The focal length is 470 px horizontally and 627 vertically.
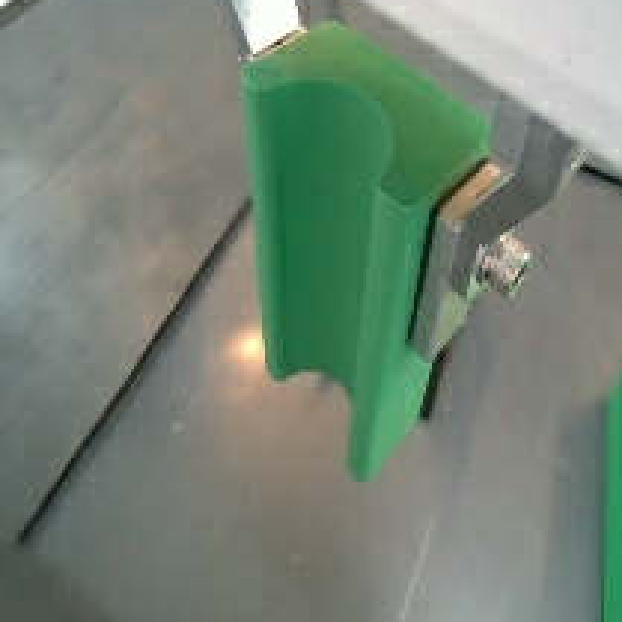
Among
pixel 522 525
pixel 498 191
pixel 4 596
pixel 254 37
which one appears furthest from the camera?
pixel 522 525

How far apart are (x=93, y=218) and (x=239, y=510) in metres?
0.209

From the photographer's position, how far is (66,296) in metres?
0.359

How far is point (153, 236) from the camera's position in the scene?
40.6 centimetres

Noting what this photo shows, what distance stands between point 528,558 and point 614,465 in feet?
0.271

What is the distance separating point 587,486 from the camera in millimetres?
329

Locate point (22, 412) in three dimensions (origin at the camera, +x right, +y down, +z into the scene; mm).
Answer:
(-204, 54, 331)

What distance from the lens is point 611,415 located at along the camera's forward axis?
1.133 ft

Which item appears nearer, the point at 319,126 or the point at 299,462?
the point at 319,126

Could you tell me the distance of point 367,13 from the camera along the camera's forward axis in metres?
0.573

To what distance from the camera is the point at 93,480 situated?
34.7 cm

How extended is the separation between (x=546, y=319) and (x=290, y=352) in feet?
0.988

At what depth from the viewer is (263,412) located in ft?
1.210

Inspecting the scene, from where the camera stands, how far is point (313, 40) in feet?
0.454

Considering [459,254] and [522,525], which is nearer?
[459,254]

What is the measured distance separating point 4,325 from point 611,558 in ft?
1.416

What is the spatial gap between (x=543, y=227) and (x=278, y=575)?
0.348 meters

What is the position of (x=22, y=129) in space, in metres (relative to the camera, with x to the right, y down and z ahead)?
(-0.216, -0.102, 0.358)

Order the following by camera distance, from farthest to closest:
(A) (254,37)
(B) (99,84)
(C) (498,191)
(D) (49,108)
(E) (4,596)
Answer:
(B) (99,84) → (D) (49,108) → (E) (4,596) → (A) (254,37) → (C) (498,191)

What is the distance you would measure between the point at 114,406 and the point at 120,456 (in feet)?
0.117

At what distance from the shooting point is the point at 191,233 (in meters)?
0.428

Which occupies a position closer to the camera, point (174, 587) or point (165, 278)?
point (174, 587)

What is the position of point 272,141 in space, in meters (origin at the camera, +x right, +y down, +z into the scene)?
(-0.011, -0.037, 0.138)
